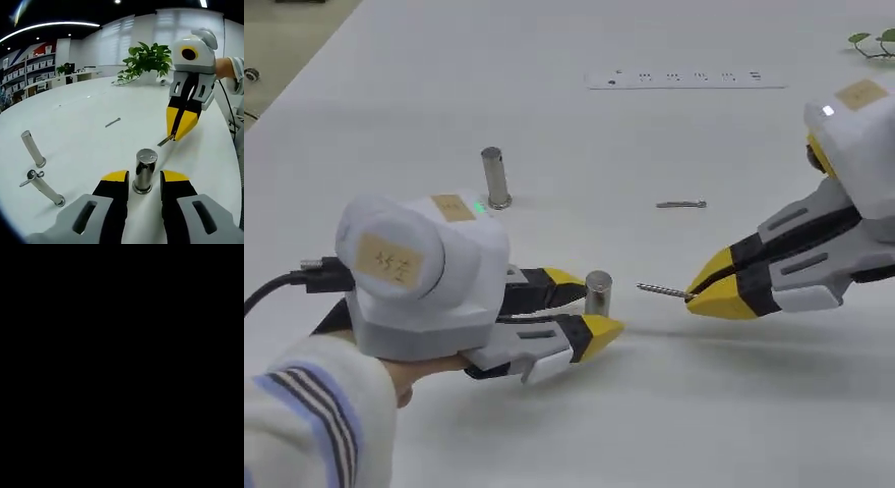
- proximity winner point (160, 67) vs point (215, 45): Point (215, 45)
- sensor-to-point (95, 43) distance: 351 centimetres
- point (67, 61) depth (from camera): 410 centimetres
- sensor-to-point (104, 71) distance: 362 centimetres
- distance from point (95, 43) to point (207, 79): 482 centimetres
- point (207, 79) depth (from camera): 13 centimetres
- point (150, 207) depth estimate: 10 centimetres
